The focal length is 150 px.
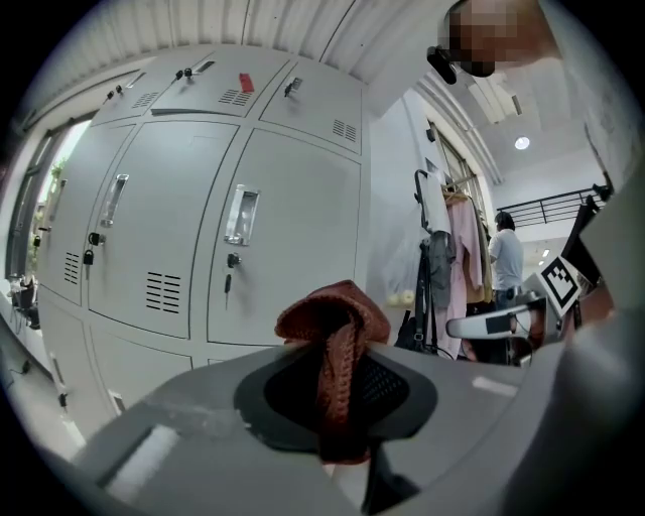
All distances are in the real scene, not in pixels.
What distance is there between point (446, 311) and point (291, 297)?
904mm

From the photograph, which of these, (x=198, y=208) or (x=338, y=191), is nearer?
(x=198, y=208)

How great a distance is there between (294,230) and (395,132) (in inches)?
65.10

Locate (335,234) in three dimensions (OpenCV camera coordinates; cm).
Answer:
(1.8, -5.5, 29.9)

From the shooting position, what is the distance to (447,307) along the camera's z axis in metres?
0.712

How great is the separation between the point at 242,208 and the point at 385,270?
2.243 feet

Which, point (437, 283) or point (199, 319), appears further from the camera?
point (437, 283)

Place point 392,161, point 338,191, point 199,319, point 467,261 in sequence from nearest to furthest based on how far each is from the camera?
point 199,319 → point 338,191 → point 467,261 → point 392,161

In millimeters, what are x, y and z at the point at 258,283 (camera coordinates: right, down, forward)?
(-112, 36, 239)

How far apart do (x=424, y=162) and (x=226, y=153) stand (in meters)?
1.831

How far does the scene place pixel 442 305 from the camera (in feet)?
2.365

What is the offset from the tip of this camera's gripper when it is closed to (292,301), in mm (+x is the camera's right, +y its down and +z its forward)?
(-66, 17, 149)

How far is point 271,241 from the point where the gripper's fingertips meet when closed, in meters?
0.195

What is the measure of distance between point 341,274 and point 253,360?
0.242m

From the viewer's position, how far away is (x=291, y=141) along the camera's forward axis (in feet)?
0.902

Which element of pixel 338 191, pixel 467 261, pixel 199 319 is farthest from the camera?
pixel 467 261

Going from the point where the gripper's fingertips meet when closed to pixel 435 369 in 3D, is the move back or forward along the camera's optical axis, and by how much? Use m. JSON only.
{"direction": "back", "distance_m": 0.059}

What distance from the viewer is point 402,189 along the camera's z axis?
3.456ft

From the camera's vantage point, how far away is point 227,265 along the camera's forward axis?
221 millimetres

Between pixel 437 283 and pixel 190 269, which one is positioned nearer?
pixel 190 269

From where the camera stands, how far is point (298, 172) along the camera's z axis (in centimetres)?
27.8

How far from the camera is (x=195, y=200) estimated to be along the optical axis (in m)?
0.202

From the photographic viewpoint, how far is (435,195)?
759mm

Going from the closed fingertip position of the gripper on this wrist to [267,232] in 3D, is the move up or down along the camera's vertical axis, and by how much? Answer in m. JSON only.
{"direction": "up", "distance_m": 0.104}

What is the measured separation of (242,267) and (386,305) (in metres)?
0.696

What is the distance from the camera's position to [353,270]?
310 mm

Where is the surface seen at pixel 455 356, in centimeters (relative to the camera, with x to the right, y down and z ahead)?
(72.2, 52.9, 61.5)
